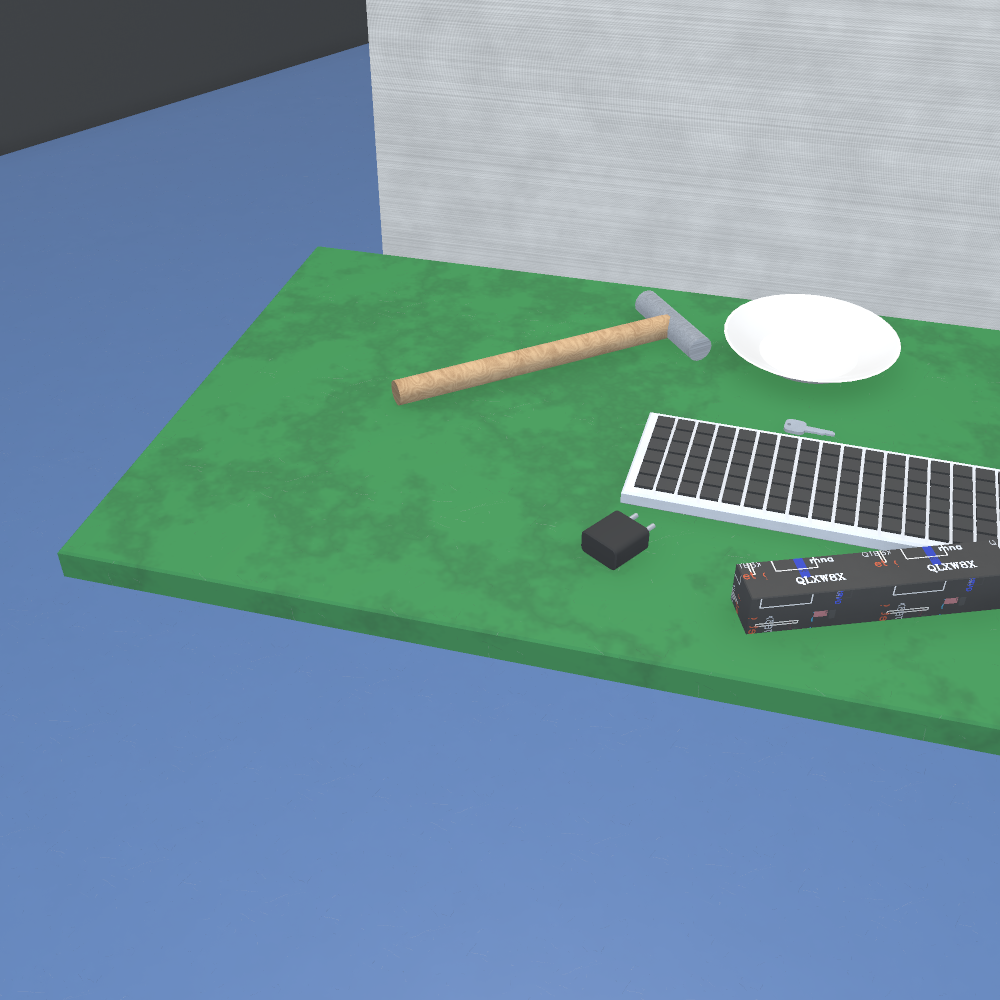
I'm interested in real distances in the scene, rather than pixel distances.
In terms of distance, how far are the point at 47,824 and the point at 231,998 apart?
1.285ft

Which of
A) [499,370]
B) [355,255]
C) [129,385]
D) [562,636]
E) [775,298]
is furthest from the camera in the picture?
[129,385]

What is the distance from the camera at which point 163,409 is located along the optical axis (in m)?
2.451

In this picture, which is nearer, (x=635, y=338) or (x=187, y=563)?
(x=187, y=563)

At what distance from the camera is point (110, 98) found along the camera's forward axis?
3.661m

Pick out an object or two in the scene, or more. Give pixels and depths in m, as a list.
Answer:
- charger (615, 539): 0.974 m
- plate (812, 338): 1.260 m

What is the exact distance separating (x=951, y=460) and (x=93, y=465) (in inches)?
66.81

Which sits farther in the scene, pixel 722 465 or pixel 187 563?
pixel 722 465

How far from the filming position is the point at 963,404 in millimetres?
1169

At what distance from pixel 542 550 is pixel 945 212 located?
799mm

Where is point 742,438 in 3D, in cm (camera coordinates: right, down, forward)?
(22.2, -5.6, 109.5)

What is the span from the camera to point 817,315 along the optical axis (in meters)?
1.282

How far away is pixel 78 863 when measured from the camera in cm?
160.0

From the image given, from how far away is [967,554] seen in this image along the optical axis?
936 millimetres

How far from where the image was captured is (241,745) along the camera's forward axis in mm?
1759

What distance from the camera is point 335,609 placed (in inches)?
37.47

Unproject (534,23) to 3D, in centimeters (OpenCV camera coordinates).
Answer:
(4.2, -58.1, 145.8)

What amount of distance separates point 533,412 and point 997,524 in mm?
428
